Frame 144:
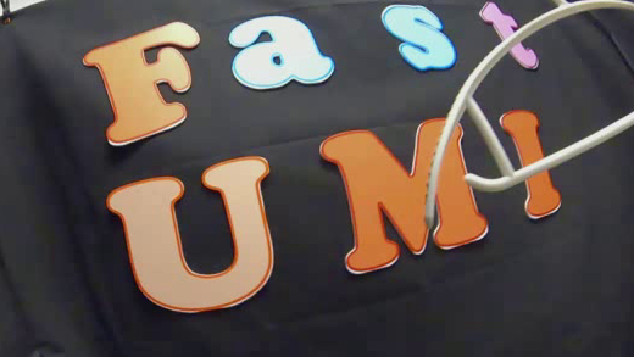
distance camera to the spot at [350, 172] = 32 inches
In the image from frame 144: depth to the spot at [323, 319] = 28 inches
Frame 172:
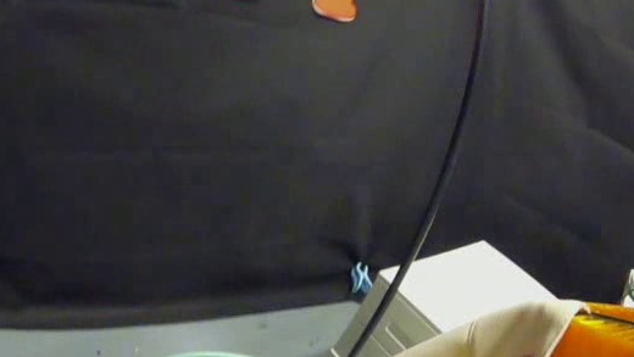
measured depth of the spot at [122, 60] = 26 inches
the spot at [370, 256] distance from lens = 48 inches
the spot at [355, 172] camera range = 42 inches
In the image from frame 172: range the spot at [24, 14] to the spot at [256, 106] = 21 inches
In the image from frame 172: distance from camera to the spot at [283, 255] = 43 inches
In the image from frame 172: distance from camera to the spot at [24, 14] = 20 inches
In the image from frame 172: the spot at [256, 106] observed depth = 34 inches
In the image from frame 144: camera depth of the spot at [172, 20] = 33 inches
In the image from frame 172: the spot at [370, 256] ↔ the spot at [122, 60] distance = 37 inches
